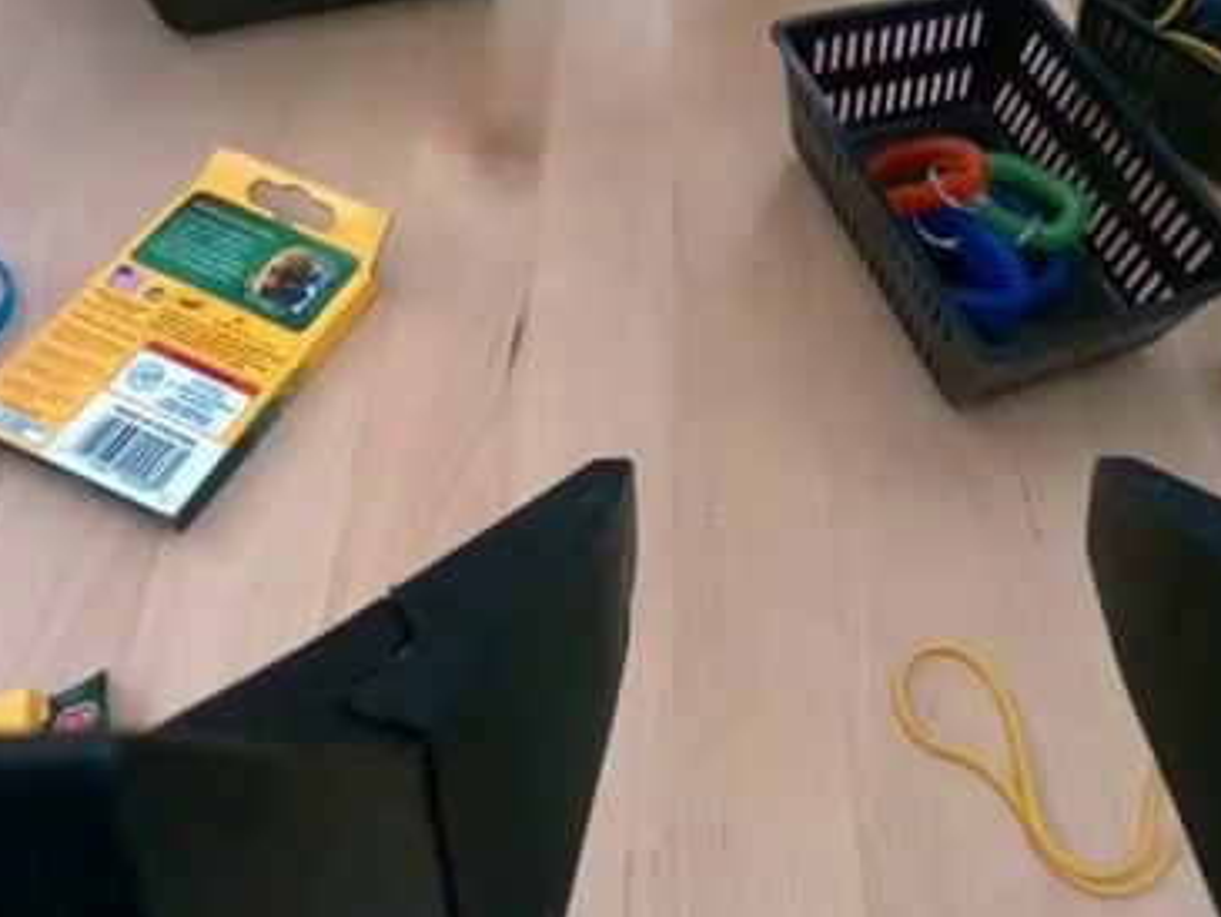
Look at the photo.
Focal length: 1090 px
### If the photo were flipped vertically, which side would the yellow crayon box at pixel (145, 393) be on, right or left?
Left.

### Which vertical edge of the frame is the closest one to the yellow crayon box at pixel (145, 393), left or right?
Left.

